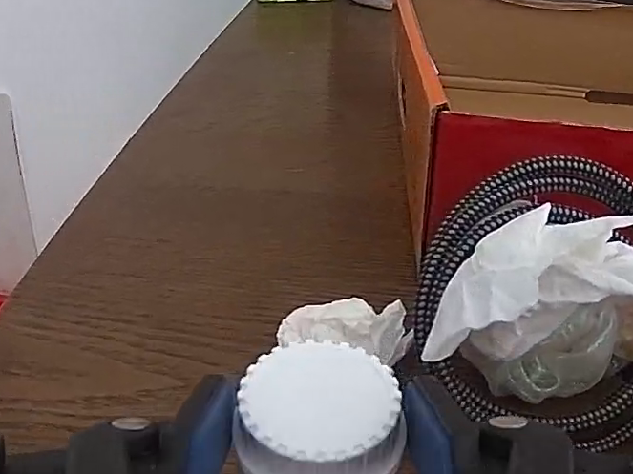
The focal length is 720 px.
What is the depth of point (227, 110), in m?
0.42
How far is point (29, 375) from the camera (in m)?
0.22
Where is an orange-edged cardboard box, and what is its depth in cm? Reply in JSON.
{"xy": [499, 76], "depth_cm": 45.5}
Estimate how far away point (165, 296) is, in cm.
26.3
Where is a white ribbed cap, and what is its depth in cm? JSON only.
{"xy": [319, 434], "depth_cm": 12.8}
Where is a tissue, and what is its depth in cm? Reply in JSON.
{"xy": [531, 270], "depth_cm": 16.7}
